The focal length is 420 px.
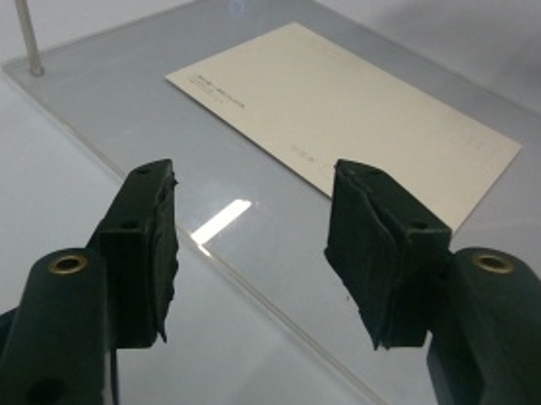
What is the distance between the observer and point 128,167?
206 millimetres

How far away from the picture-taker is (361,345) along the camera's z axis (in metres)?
0.168

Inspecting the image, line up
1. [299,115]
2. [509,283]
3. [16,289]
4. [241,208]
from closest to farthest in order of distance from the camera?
1. [509,283]
2. [16,289]
3. [241,208]
4. [299,115]

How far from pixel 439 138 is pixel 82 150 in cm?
21.0

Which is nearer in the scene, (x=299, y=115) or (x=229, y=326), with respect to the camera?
(x=229, y=326)

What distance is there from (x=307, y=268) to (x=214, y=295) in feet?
0.143

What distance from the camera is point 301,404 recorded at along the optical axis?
147 millimetres

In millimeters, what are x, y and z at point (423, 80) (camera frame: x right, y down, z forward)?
(109, -87, 316)

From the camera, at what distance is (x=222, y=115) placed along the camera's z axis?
0.244 m

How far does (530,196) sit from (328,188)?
0.390 feet

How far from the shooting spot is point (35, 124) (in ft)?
0.699

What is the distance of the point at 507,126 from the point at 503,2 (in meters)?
0.237

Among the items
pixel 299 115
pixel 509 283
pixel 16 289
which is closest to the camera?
pixel 509 283

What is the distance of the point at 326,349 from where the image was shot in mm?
163

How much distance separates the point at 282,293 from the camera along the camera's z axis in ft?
0.577

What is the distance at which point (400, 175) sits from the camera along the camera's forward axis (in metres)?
0.241

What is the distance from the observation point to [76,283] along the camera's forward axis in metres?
0.066

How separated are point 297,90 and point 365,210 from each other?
0.211 metres

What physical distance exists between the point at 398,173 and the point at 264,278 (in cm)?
10.7

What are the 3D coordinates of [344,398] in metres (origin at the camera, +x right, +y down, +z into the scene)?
(0.026, 0.070, 0.152)

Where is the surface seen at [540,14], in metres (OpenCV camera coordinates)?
(0.268, -0.188, 0.454)

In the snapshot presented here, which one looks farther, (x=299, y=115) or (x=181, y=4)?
(x=181, y=4)

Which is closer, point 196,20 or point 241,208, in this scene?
point 241,208
